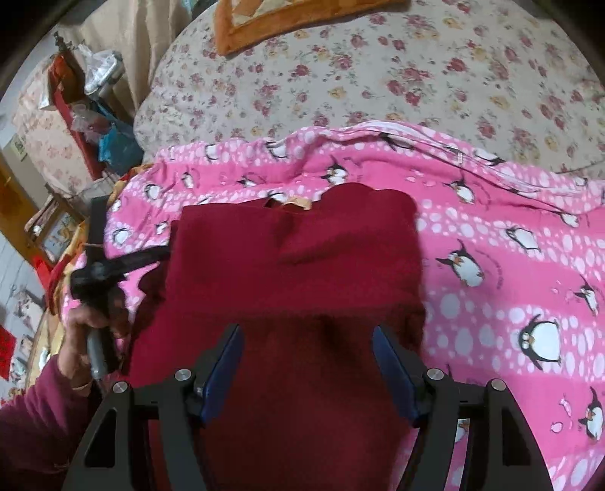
Camera-to-point x=424, y=407 range, in mm? Roughly is fine. Digits only. Answer: 60
Along the viewing direction, how far away is point x=420, y=368, in mm? Roughly is fine. Digits only. Answer: 77
Of point x=210, y=417 and point x=145, y=307, which is a longer way from the camera? Answer: point x=145, y=307
depth from camera for point x=334, y=122
Give it in mm. Roughly is fine. Digits only. Answer: 316
In three-dimensional space, how far apart are point x=172, y=131 and point x=145, y=307, in mm? Roughly is fine. Digits only. Answer: 546
Looking at this photo, what's the depth of point x=172, y=131, in mm? Roughly is fine. Digits only. Answer: 516
